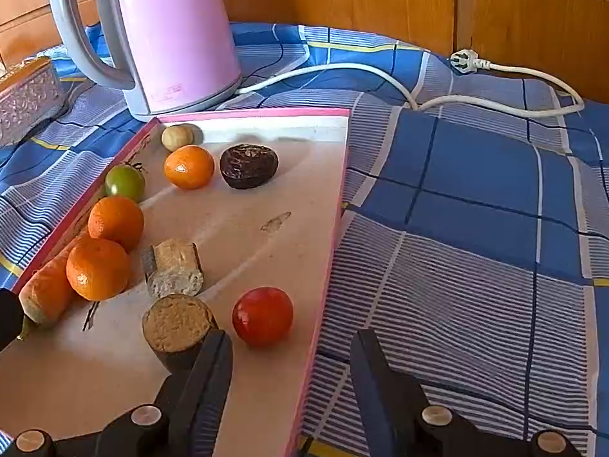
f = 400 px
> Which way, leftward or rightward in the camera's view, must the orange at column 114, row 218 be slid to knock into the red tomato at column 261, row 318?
Rightward
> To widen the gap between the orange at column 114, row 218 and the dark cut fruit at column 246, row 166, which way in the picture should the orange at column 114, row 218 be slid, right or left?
Left
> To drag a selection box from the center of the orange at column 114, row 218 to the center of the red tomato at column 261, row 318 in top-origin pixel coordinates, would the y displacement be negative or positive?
Positive
